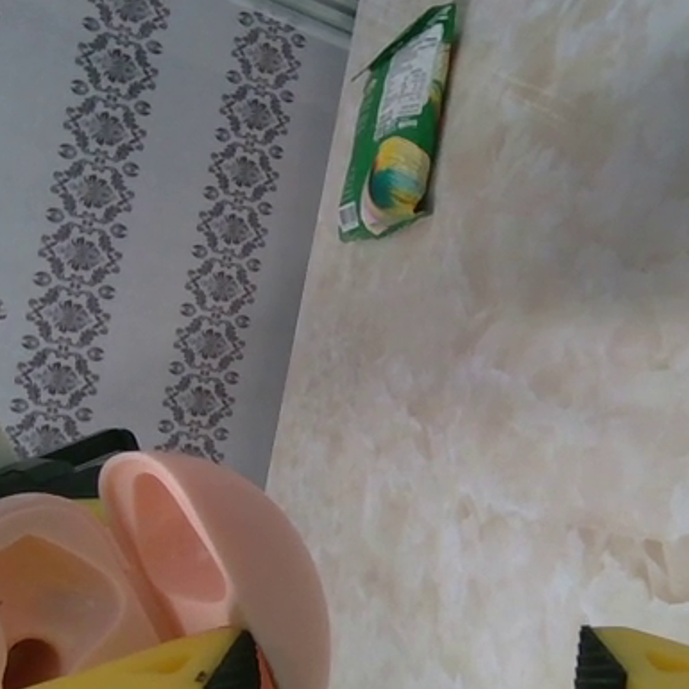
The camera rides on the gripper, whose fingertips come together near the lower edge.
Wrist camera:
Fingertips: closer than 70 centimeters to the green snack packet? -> Yes.
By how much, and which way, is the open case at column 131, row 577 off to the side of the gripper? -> Left: 4.2 centimeters.
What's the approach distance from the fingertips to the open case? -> 1.3 centimeters.
